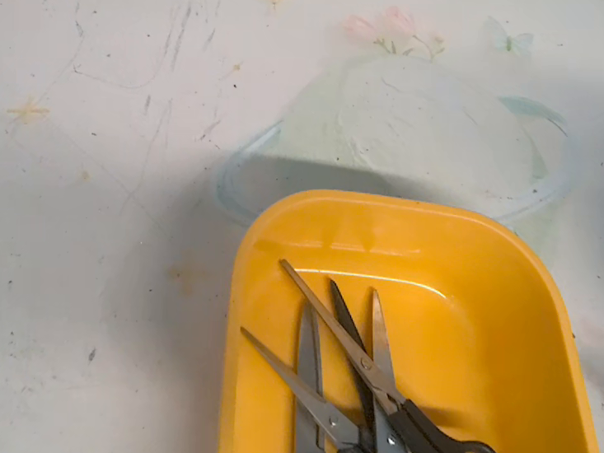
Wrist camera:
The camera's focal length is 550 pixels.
How much farther from the viewer is the point at (489, 128) than the point at (564, 317) (cm)? Answer in a sentence.
=> That's about 12.1 centimeters.
How far does the camera sit from the point at (594, 443) (cm)? Answer in a sentence.
=> I'd estimate 26.5 centimeters.
What's the depth of the point at (81, 275) in this frame (cm)? Tell me briefly.
=> Around 29.3 centimeters.
Tell me how far into the scene the point at (574, 320) sits, measured from the camera. Use cm. Tell me briefly.
=> Looks like 36.2 centimeters.
How far away from the viewer does the point at (156, 82) sit (cm)? Tell me briefly.
=> Roughly 34.8 centimeters from the viewpoint.
Check whether the distance from the camera to the point at (184, 205) is below 20 centimeters.
=> No
